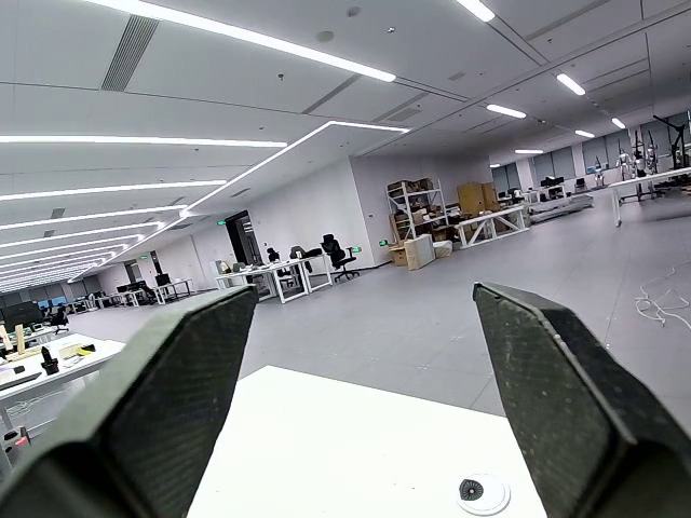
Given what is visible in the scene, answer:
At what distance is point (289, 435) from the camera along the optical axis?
21.99 inches

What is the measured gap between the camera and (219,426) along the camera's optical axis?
0.259ft

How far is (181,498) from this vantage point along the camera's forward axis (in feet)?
0.212

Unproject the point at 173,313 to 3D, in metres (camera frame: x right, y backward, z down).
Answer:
(-0.039, -0.069, 0.008)

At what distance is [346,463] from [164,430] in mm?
462

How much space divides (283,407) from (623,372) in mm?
681

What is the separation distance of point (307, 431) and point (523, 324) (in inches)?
22.20

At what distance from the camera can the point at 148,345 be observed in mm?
62

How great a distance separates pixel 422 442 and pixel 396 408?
10.3cm

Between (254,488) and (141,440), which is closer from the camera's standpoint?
(141,440)

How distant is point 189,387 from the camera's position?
6.7 cm

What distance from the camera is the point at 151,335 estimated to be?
0.064 metres

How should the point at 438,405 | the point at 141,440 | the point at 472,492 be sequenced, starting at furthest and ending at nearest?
the point at 438,405, the point at 472,492, the point at 141,440

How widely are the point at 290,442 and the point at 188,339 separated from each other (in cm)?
54.4

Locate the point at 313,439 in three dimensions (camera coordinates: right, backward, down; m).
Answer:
(-0.074, -0.531, 0.268)

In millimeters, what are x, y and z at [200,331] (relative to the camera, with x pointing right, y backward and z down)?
(-34, -71, 12)

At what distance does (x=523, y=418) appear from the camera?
7.6 cm

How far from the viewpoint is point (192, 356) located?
0.068 meters

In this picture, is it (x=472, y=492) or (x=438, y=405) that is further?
(x=438, y=405)

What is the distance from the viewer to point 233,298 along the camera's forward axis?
0.086 meters

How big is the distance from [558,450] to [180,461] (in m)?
0.073

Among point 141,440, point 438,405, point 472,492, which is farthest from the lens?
point 438,405

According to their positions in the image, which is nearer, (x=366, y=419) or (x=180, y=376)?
(x=180, y=376)
